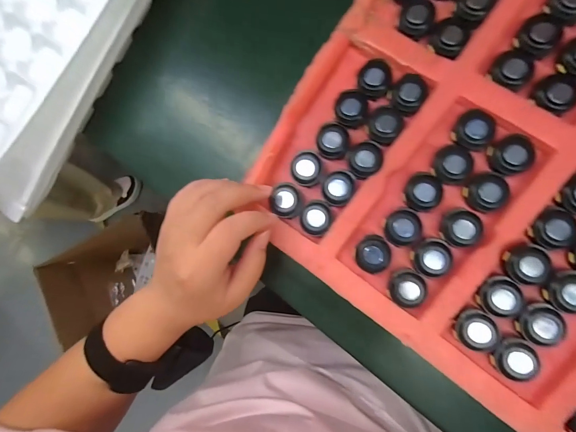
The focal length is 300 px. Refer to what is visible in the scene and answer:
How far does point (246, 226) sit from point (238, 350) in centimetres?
23.6

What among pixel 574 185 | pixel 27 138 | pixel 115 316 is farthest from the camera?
pixel 27 138

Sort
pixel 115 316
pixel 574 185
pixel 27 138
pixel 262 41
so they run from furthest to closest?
pixel 262 41, pixel 27 138, pixel 115 316, pixel 574 185

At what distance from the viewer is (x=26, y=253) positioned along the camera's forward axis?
1316 millimetres

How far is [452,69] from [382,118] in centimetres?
6.3

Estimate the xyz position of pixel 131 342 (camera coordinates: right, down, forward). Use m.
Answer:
(-0.129, 0.104, 0.247)

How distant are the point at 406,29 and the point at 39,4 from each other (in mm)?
345

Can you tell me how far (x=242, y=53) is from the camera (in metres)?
0.43

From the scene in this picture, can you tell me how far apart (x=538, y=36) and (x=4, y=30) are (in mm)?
475

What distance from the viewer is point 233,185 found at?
0.734ft

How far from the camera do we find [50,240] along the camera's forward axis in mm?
1339

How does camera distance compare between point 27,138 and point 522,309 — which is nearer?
point 522,309

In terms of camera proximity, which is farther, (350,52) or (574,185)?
(350,52)

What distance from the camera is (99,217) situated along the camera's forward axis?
1.11m

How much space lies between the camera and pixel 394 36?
0.820 feet

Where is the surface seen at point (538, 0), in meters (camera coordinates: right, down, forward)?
(0.194, -0.166, 0.232)

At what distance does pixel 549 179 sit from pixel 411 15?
0.542ft

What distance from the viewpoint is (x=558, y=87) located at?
221 millimetres

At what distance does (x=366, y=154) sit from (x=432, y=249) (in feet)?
0.30

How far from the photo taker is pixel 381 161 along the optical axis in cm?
24.6

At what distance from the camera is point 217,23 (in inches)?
15.24

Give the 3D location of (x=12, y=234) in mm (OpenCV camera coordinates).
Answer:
(-1174, 81, 1282)

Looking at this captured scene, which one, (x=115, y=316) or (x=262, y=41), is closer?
(x=115, y=316)
